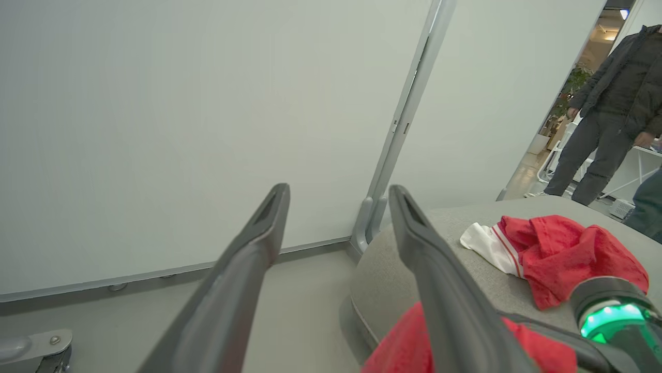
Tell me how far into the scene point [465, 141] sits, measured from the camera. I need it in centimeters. 95.6 cm.
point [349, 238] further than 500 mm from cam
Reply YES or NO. YES.
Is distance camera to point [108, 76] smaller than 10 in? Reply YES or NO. NO.
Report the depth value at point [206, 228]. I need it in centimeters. 57.5 cm.
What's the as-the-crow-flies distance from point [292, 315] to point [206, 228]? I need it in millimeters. 306 mm.
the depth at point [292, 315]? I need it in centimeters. 63.2 cm.
